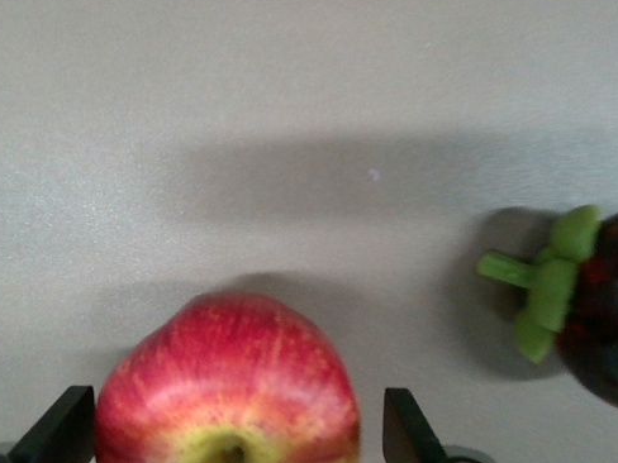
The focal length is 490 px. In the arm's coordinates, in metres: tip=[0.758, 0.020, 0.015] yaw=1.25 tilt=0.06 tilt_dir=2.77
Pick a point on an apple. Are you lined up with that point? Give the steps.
Apple: pixel (228, 416)
Going straight down, the gripper lands at: (239, 414)
Offset right in the image ≈ 0.001 m
Offset up in the image ≈ 0.018 m
Image right, in the arm's axes = (cos(yaw), sin(yaw)) = (cos(1.25), sin(1.25)) = (0.315, 0.949)
Image up, in the arm's axes = (-sin(yaw), cos(yaw)) = (-0.949, 0.315)
Move = offset right * image right + offset up * image up = 0.001 * (0.315, 0.949) + 0.018 * (-0.949, 0.315) = (-0.017, 0.007) m
New position = tip + move = (0.758, 0.020) + (-0.017, 0.007) = (0.741, 0.027) m
Distance to move = sqrt((-0.017)^2 + 0.007^2) = 0.018 m
Lined up (within 0.02 m)? 0.018 < 0.02, so yes
